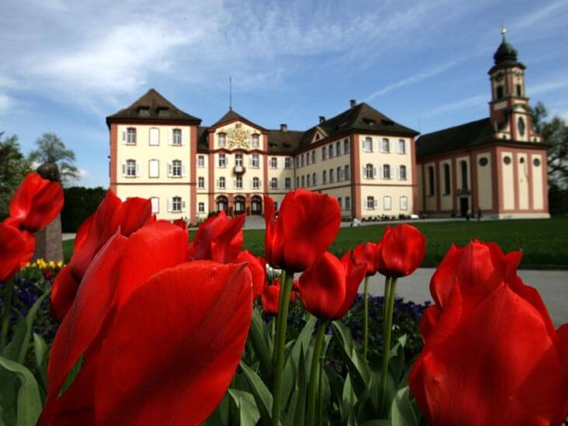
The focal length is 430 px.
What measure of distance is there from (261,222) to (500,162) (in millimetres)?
23327

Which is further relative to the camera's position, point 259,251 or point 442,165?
point 442,165

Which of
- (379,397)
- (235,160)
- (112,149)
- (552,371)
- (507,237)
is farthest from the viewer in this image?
(235,160)

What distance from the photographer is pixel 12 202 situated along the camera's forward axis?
4.35 feet

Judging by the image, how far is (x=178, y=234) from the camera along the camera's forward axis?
1.17 feet

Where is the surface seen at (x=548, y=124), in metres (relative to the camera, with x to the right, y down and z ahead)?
(30.27, -10.03, 48.85)

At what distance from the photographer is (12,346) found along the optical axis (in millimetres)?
1363

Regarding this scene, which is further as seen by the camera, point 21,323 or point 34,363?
point 34,363

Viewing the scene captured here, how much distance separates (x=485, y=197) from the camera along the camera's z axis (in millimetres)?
40718

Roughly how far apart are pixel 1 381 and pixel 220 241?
81 cm

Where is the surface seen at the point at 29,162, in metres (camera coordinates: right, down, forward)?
(-29.82, -5.91, 50.80)

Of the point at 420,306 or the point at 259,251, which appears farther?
the point at 259,251

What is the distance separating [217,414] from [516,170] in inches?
1794

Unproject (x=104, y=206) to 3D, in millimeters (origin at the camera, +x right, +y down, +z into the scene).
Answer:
(-327, -11, 783)

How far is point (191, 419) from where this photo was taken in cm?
29

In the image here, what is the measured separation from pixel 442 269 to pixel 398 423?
0.27 meters

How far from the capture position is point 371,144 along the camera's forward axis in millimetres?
42053

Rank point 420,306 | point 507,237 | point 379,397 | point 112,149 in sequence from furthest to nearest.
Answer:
point 112,149
point 507,237
point 420,306
point 379,397

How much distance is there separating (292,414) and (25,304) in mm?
3081

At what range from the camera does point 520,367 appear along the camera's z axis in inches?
14.8

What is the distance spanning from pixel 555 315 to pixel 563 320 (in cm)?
24

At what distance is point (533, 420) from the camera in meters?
0.37

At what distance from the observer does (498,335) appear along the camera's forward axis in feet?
1.23
